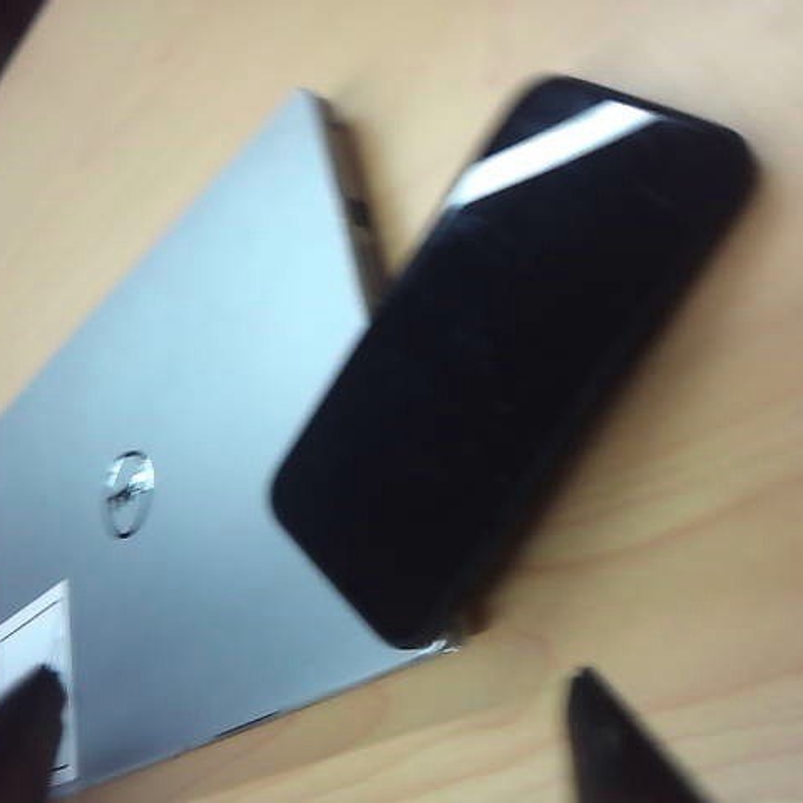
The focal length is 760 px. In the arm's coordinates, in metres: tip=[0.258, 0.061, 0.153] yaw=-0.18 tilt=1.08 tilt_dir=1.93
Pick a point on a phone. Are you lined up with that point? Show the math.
Phone: at (572, 233)
Where the gripper would land if lowered straight down: (718, 679)
Error right in the image ≈ -0.020 m
Error up in the image ≈ 0.118 m
Image right, in the arm's axes = (cos(yaw), sin(yaw)) = (cos(-0.18), sin(-0.18)) = (0.984, -0.179)
Image up, in the arm's axes = (-sin(yaw), cos(yaw)) = (0.179, 0.984)
Move = error right × image right + error up × image up = -0.020 × (0.984, -0.179) + 0.118 × (0.179, 0.984) = (0.001, 0.120) m
Target = tip + move = (0.258, 0.061) + (0.001, 0.120) = (0.259, 0.181) m
Distance to move = √(0.001² + 0.120²) = 0.120 m
Lined up (within 0.02 m)? 0.120 ≥ 0.02, so no
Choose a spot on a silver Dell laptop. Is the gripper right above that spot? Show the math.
Silver Dell laptop: at (149, 577)
Where the gripper would land if lowered straight down: (718, 679)
Error right in the image ≈ -0.228 m
Error up in the image ≈ 0.032 m
Image right, in the arm's axes = (cos(yaw), sin(yaw)) = (cos(-0.18), sin(-0.18)) = (0.984, -0.179)
Image up, in the arm's axes = (-sin(yaw), cos(yaw)) = (0.179, 0.984)
Move = error right × image right + error up × image up = -0.228 × (0.984, -0.179) + 0.032 × (0.179, 0.984) = (-0.219, 0.072) m
Target = tip + move = (0.258, 0.061) + (-0.219, 0.072) = (0.039, 0.133) m
Distance to move = √((-0.219)² + 0.072²) = 0.231 m
Lined up (within 0.02 m)? 0.231 ≥ 0.02, so no
